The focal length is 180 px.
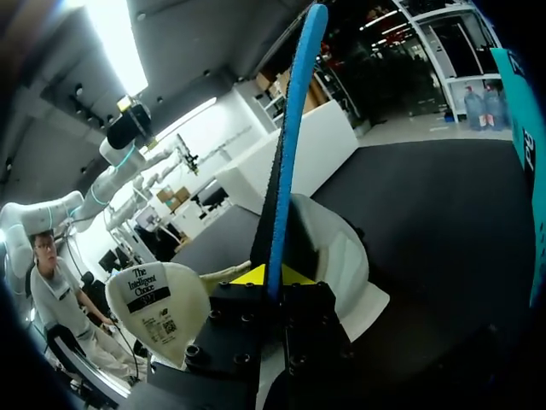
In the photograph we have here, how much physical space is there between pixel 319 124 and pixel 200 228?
3696 millimetres

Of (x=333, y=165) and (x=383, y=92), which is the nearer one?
(x=333, y=165)

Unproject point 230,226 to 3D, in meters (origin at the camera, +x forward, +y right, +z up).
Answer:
(0.515, -0.128, -0.074)

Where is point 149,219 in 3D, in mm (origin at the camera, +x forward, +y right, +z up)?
(3655, -3053, -433)

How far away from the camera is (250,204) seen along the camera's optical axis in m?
0.45

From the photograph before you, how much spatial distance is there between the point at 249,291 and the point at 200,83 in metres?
5.64

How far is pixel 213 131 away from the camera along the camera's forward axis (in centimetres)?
445.5

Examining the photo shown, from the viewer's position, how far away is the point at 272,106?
4.75 metres

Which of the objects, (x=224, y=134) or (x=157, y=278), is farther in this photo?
(x=224, y=134)

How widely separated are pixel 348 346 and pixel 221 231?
1.670ft

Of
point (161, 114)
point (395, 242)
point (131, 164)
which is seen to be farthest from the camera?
point (161, 114)

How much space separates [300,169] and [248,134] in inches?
190.92

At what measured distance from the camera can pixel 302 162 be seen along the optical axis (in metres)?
0.36

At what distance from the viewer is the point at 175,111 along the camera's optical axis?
13.007ft

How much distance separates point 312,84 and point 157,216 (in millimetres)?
4499

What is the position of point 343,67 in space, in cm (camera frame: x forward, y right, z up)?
(262.7, 134.9, 262.7)

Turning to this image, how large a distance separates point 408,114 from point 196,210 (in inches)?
183.19

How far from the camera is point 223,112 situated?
4493 mm

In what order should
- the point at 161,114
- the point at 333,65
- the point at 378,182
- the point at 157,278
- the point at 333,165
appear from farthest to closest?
the point at 161,114 > the point at 333,65 > the point at 333,165 > the point at 378,182 > the point at 157,278

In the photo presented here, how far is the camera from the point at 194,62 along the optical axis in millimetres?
3028

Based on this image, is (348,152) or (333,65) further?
(333,65)

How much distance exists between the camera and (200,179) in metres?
4.22

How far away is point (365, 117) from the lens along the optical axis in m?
3.00
